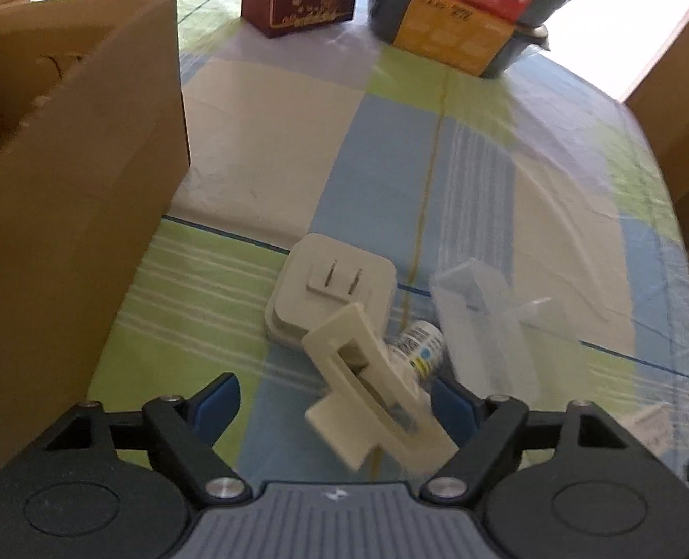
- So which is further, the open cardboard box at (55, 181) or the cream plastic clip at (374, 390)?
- The more distant is the cream plastic clip.
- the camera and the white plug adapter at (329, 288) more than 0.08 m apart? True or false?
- True.
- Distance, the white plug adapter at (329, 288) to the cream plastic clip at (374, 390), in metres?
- approx 0.056 m
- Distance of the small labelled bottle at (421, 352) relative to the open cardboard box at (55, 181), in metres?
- I get 0.181 m.
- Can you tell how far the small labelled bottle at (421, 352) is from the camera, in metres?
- 0.190 m or so.
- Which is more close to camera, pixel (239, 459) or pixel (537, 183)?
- That's pixel (239, 459).
